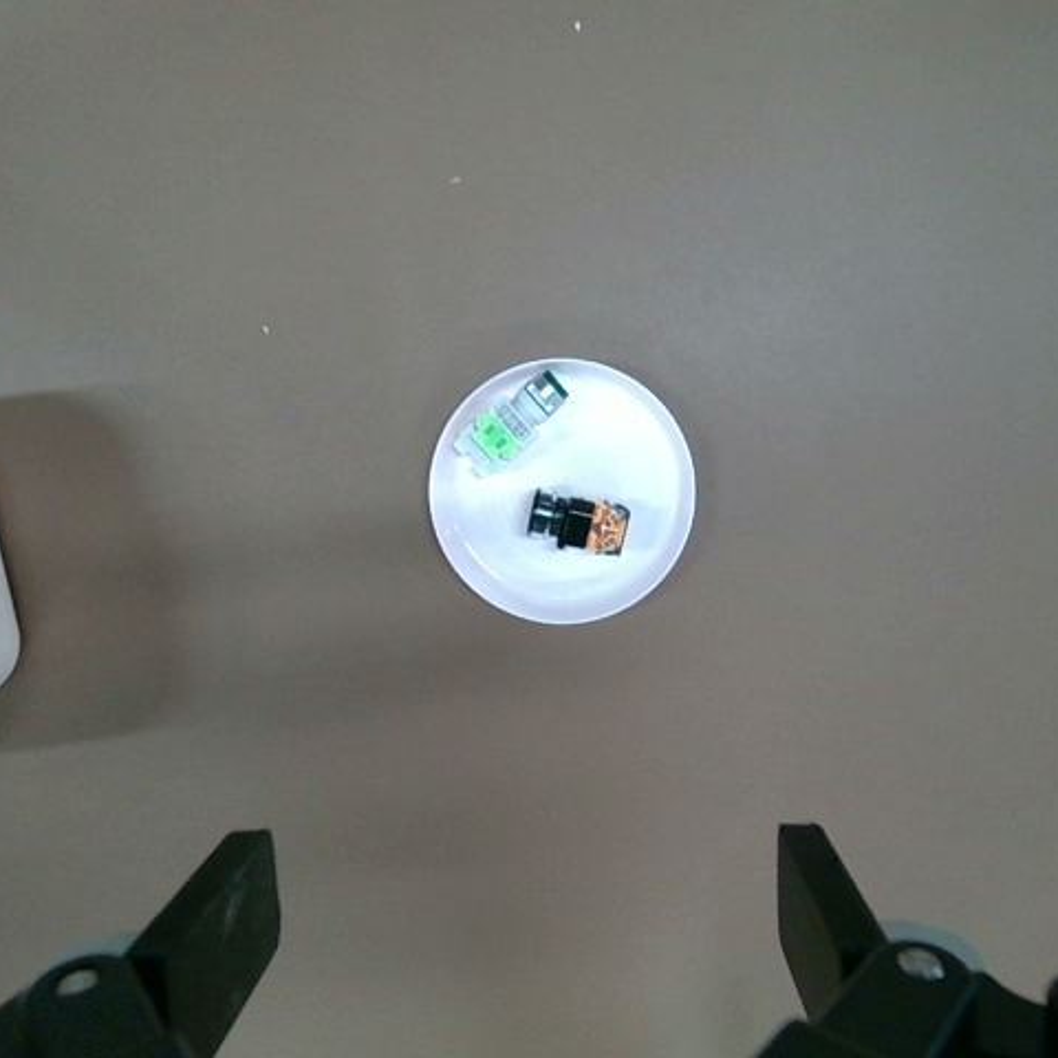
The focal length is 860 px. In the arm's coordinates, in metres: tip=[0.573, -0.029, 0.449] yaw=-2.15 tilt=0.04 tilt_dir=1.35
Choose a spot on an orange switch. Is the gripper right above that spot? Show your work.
Orange switch: pixel (580, 523)
Spot straight below the gripper: (583, 539)
Offset right in the image: about -0.001 m
Offset up in the image: about 0.011 m
Image right, in the arm's axes = (cos(yaw), sin(yaw)) = (cos(-2.15), sin(-2.15)) = (-0.547, -0.837)
Image up, in the arm's axes = (-sin(yaw), cos(yaw)) = (0.837, -0.547)
Move = offset right * image right + offset up * image up = -0.001 * (-0.547, -0.837) + 0.011 * (0.837, -0.547) = (0.010, -0.005) m
Target = tip + move = (0.573, -0.029) + (0.010, -0.005) = (0.583, -0.034) m
Distance to move = sqrt(0.010^2 + (-0.005)^2) = 0.011 m
Lined up (within 0.02 m)? 0.011 < 0.02, so yes
